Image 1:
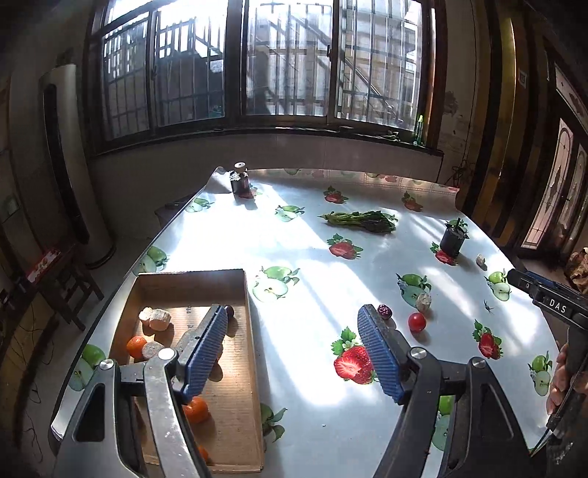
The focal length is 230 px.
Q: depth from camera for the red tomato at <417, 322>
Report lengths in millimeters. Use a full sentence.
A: The photo places the red tomato at <417, 322> at a depth of 300 millimeters.
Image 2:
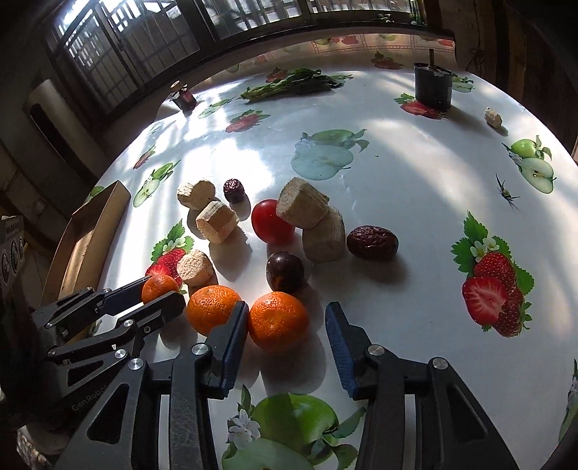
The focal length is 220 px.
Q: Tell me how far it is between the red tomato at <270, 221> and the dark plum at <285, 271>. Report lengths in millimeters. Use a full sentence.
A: Measured point to point, the red tomato at <270, 221> and the dark plum at <285, 271> are 36 millimeters apart.
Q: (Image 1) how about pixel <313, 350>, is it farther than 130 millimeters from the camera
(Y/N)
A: Y
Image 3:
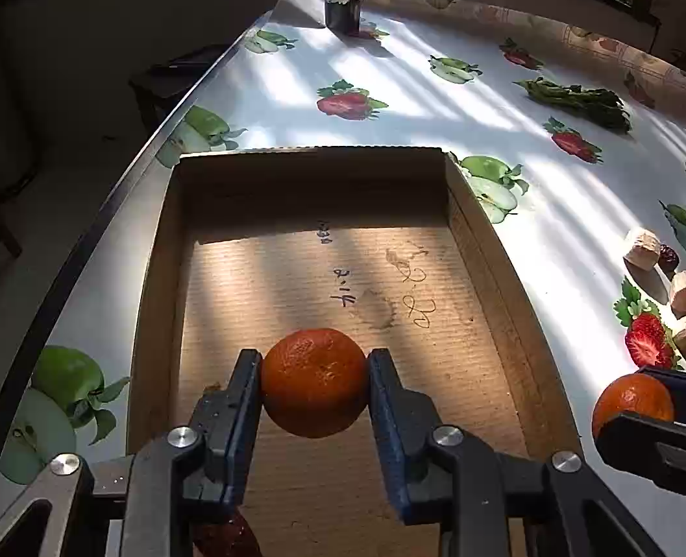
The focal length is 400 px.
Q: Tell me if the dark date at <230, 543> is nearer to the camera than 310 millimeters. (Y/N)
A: Y
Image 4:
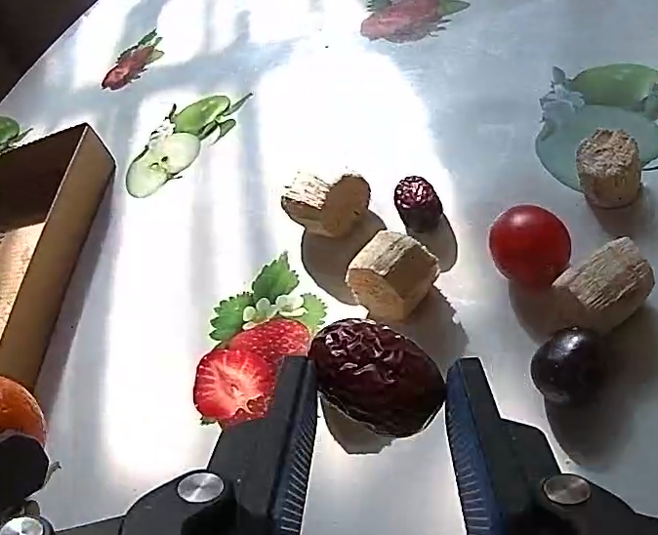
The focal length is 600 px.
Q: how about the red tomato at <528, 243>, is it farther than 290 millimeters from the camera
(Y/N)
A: N
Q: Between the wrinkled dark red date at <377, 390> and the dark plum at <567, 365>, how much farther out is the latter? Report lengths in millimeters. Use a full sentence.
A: Along the depth axis, the dark plum at <567, 365> lies beyond the wrinkled dark red date at <377, 390> by 60 millimeters.
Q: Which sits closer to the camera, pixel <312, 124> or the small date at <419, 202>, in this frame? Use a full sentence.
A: Of pixel <312, 124> and the small date at <419, 202>, the camera is closer to the small date at <419, 202>.
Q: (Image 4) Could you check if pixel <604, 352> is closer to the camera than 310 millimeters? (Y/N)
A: Y
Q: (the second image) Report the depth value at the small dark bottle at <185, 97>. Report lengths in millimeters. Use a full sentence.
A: The small dark bottle at <185, 97> appears at a camera distance of 485 millimeters.
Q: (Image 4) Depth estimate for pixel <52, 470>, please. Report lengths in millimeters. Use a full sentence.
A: Seen from the camera, pixel <52, 470> lies at a depth of 260 millimeters.
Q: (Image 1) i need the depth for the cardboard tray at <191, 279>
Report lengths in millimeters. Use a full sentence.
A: The distance from the camera to the cardboard tray at <191, 279> is 351 millimeters.
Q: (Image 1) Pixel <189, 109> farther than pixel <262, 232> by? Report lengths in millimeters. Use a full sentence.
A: Compared with pixel <262, 232>, pixel <189, 109> is farther from the lens by 786 millimeters.
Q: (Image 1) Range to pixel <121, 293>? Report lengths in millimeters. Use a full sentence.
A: Pixel <121, 293> lies at roughly 314 millimeters from the camera.
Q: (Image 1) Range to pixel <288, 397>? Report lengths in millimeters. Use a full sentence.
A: Pixel <288, 397> appears at a camera distance of 234 millimeters.
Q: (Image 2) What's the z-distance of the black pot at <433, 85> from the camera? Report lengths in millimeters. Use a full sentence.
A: From where the picture was taken, the black pot at <433, 85> is about 183 millimeters away.
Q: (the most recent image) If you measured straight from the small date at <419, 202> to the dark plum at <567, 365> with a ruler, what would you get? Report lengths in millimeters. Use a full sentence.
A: Taking depth into account, the small date at <419, 202> and the dark plum at <567, 365> are 99 millimeters apart.
